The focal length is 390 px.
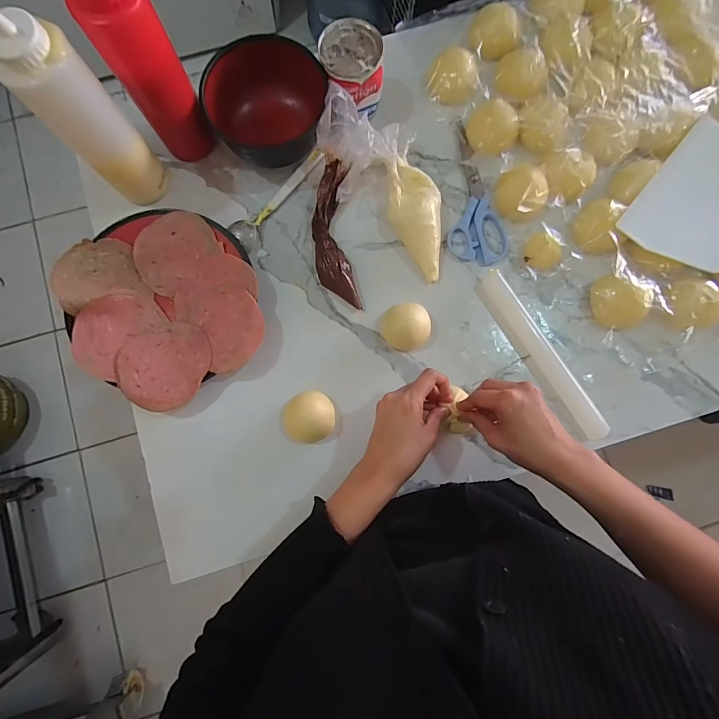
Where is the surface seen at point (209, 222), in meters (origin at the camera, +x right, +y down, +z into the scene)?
(-0.177, -0.161, 0.463)

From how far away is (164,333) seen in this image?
0.473 m

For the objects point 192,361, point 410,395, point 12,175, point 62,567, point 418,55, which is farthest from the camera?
point 12,175

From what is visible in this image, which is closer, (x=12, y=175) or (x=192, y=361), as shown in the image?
(x=192, y=361)

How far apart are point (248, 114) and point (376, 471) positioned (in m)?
0.447

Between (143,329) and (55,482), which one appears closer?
(143,329)

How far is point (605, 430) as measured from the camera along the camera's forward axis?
44.9cm

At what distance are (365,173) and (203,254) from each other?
0.224 metres

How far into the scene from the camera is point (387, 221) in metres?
0.502

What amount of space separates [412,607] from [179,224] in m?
0.460

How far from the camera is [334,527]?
13.89 inches

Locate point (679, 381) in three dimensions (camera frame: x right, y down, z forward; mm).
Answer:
(387, 27, 476)

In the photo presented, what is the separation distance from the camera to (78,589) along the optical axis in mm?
1198

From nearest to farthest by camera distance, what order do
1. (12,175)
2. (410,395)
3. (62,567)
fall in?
(410,395) → (62,567) → (12,175)

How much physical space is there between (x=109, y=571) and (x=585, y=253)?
1.528 m

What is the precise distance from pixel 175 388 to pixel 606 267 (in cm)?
51.6

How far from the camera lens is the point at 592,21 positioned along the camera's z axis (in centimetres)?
50.4

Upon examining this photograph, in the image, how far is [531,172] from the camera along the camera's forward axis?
0.460 metres

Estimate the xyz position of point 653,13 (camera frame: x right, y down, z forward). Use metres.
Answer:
(0.372, -0.437, 0.497)

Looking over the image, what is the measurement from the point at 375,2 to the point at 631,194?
135.4cm

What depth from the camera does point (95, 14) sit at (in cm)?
32.8

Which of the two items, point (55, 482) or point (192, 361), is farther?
point (55, 482)

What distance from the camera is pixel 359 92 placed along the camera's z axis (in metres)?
0.463
